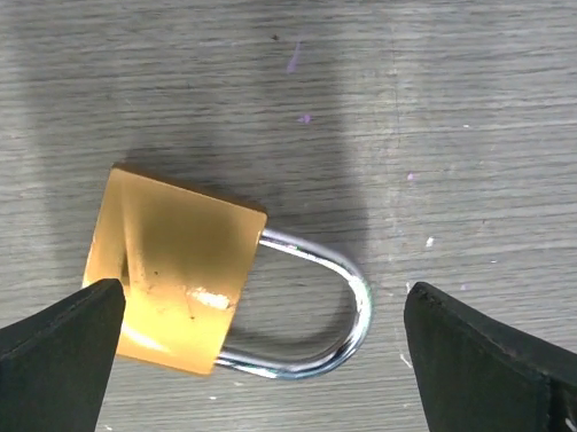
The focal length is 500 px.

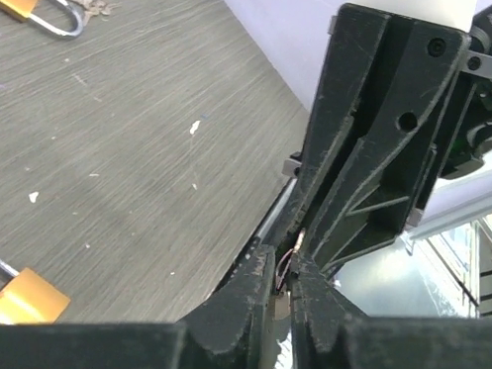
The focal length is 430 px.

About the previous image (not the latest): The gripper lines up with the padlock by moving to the left.
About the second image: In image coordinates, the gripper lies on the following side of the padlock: right.
